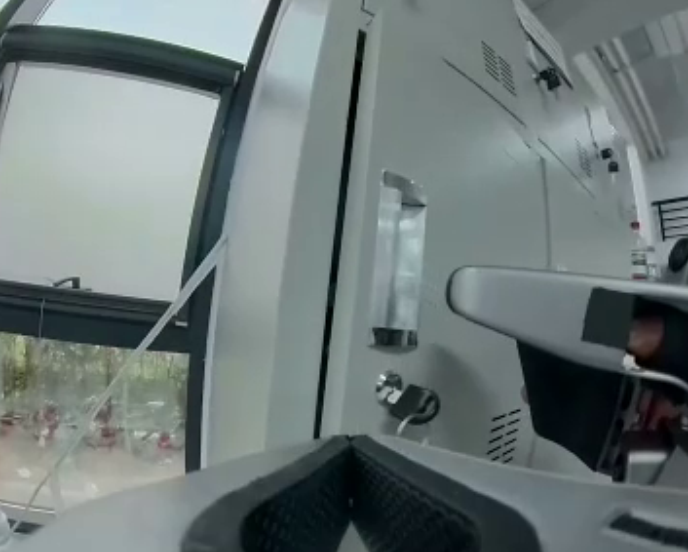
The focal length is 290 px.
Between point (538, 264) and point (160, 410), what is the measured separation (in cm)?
105.0

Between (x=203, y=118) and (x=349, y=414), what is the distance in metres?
1.047

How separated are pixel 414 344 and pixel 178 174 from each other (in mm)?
925

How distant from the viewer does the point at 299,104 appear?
7.79 inches

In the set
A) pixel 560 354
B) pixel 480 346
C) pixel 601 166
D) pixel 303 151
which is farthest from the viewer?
pixel 601 166

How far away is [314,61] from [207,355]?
722mm

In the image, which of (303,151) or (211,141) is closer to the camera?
(303,151)

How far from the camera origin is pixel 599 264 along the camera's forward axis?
0.436 meters

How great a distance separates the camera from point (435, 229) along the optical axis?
0.222m

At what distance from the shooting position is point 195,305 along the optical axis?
728 millimetres

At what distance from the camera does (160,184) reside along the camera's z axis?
0.806m

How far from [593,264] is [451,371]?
408mm

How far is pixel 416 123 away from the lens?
0.225 meters

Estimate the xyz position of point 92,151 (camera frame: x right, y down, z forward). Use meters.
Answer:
(-0.777, -0.400, 0.719)

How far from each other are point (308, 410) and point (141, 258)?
846mm

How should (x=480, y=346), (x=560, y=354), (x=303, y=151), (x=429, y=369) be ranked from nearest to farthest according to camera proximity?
(x=560, y=354) < (x=303, y=151) < (x=429, y=369) < (x=480, y=346)

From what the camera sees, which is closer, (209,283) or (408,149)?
(408,149)

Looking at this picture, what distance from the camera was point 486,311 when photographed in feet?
0.370

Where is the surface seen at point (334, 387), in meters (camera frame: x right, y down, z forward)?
(-0.006, 0.067, 0.170)

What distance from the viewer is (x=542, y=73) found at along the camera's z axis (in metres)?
0.367

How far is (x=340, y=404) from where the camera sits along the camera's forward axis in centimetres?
16.7

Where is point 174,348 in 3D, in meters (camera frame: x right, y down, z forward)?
(-0.448, 0.187, 0.699)

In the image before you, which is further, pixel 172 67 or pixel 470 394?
pixel 172 67
